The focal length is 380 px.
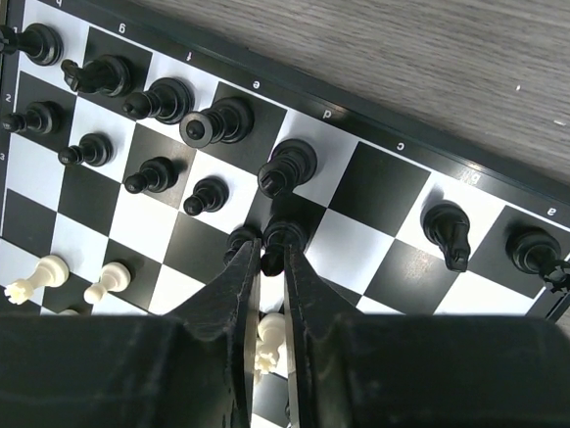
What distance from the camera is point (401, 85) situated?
0.16 meters

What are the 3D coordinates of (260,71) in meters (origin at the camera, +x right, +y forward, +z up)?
(-0.010, 0.152, 0.057)

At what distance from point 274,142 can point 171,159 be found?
0.05 metres

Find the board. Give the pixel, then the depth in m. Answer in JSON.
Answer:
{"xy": [380, 182], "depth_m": 0.157}

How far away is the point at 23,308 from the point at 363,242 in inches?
7.96

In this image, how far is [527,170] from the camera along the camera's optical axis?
0.15 m

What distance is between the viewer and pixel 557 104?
150 millimetres

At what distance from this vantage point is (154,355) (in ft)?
0.11

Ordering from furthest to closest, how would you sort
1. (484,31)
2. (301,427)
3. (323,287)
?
1. (484,31)
2. (323,287)
3. (301,427)

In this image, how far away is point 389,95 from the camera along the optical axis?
161 millimetres

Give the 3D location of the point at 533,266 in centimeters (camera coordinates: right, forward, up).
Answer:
(9.3, 14.4, -2.0)

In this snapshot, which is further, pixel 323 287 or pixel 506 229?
pixel 506 229

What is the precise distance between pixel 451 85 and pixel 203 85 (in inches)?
4.02

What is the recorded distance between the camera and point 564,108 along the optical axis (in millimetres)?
150

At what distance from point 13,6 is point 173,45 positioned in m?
0.08

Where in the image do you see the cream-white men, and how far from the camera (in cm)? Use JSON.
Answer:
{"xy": [37, 277], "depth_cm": 19.5}

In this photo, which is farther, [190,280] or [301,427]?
[190,280]

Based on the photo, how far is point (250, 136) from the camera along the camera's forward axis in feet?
0.53

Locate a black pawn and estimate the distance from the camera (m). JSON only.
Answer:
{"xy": [282, 231], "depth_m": 0.165}

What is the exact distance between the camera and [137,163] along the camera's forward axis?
0.581ft
